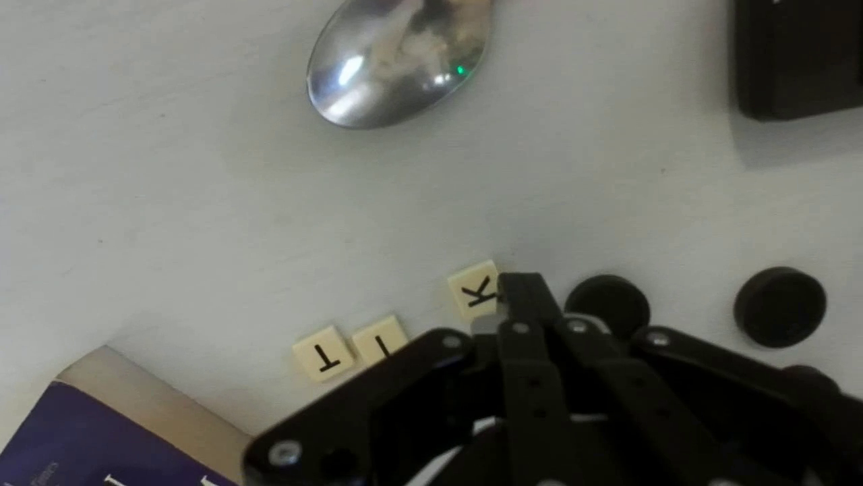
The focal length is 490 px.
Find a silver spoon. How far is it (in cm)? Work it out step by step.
Pixel: (397, 63)
Edges: (308, 64), (478, 64)
Apparent size = 478 - 308 = 170 px
Actual size ~ 5.1 cm
Depth = focal length * actual size / apparent size = 490 * 5.1 / 170 = 14.7 cm
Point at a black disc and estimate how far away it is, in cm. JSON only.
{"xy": [611, 304], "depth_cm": 18.5}
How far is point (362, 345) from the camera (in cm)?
19.2
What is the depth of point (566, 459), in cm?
7.5
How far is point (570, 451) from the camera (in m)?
0.077
